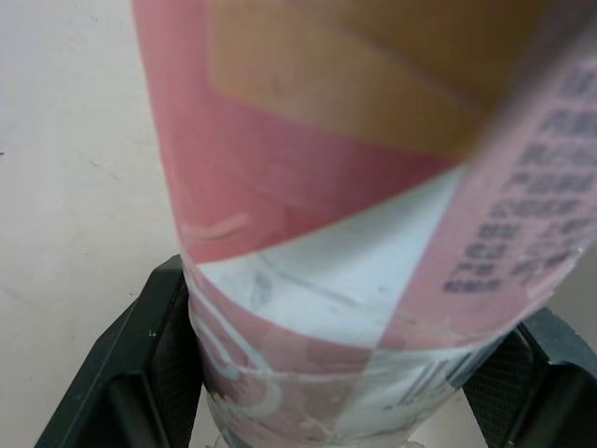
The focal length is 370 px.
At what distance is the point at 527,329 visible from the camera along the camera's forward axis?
2.48 inches

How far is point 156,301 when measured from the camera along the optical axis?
65 mm

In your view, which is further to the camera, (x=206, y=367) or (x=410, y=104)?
(x=206, y=367)

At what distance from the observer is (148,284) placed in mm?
70

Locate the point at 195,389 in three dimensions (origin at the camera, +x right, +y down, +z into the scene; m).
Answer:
(-0.022, 0.034, 0.075)

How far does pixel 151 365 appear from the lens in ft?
0.188

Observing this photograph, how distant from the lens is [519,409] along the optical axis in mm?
63

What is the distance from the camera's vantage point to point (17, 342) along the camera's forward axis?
0.098 m

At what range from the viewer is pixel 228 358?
0.205 ft

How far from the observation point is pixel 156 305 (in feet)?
0.212

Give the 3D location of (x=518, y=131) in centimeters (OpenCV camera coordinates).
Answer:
(3.1, -1.3, 5.1)

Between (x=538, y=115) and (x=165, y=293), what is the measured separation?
6.6 cm

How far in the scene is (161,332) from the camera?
0.061m

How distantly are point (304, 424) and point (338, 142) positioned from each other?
4.6cm

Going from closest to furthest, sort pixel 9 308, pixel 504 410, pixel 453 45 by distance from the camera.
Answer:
pixel 453 45 → pixel 504 410 → pixel 9 308

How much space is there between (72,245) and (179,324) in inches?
2.54

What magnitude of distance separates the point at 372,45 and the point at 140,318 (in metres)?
0.056

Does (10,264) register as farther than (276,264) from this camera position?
Yes

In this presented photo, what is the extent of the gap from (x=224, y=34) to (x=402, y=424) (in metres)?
0.071

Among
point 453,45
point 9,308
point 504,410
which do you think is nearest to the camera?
point 453,45

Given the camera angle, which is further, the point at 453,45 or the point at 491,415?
the point at 491,415

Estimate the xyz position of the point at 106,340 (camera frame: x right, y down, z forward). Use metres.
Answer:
(-0.033, 0.020, 0.062)

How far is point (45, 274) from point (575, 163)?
128mm
